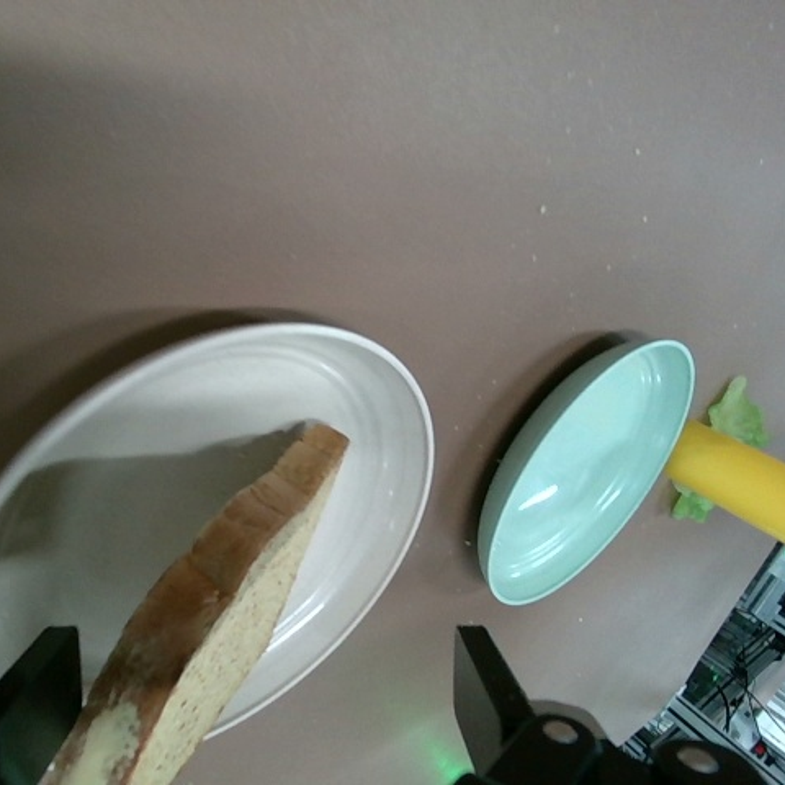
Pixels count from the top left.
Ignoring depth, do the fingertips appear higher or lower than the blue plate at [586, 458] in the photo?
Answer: lower
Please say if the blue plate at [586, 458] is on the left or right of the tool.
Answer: right
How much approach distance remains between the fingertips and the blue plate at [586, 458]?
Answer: 270 mm
